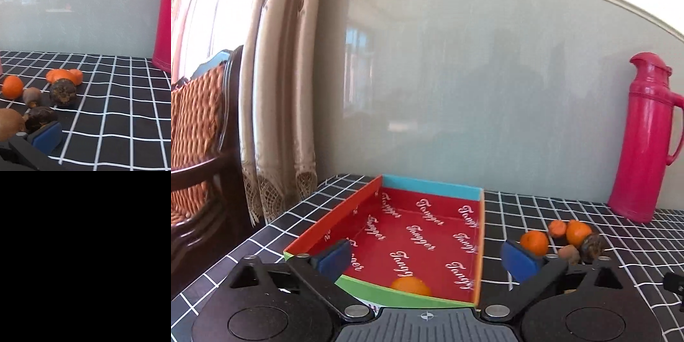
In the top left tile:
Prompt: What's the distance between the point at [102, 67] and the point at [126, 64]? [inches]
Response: 2.5 inches

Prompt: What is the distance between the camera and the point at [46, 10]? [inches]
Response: 20.3 inches

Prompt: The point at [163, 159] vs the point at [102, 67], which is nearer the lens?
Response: the point at [163, 159]

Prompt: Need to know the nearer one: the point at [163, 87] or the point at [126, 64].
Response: the point at [163, 87]

